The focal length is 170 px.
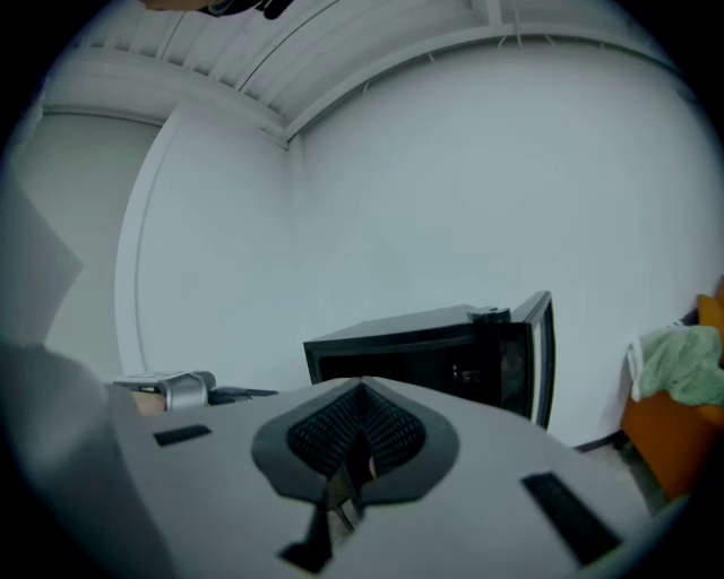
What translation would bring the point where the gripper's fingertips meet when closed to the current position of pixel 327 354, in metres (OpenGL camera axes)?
(-0.070, -0.083, -0.244)

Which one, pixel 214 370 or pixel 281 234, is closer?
pixel 214 370

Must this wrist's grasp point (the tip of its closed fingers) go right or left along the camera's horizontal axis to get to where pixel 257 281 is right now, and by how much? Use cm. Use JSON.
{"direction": "left", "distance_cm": 62.2}

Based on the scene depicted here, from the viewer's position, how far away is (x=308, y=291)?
1.166 meters

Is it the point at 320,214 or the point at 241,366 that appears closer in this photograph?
the point at 241,366

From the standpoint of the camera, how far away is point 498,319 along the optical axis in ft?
0.629

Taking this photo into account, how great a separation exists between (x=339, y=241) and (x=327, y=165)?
25.65 inches

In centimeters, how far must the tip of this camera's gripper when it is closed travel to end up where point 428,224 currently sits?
87.9

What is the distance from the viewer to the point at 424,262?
0.832m

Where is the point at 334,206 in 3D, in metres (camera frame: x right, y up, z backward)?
(-0.196, 0.572, -1.078)

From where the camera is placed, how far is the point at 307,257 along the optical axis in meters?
1.174

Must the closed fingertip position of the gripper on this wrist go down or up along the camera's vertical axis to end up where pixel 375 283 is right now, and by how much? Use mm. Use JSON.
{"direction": "up", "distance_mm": 97}

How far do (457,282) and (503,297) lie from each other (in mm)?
233

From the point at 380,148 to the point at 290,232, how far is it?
864 millimetres

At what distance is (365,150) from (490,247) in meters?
0.979

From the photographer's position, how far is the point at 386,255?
3.029 ft

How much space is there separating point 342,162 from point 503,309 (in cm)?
132.3

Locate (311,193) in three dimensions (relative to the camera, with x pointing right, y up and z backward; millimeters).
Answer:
(-393, 740, -1173)

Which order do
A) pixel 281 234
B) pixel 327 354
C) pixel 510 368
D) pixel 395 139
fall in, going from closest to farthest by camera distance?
pixel 510 368, pixel 327 354, pixel 395 139, pixel 281 234

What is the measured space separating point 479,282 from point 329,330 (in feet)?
2.981

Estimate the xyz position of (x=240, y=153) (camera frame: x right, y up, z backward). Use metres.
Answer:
(-0.897, 1.007, -0.884)

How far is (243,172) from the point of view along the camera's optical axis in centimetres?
91.0

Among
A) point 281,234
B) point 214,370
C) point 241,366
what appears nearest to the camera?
point 214,370

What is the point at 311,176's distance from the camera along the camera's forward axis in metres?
1.185

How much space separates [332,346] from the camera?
0.346 m

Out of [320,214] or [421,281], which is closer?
[421,281]

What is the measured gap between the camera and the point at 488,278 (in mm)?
694
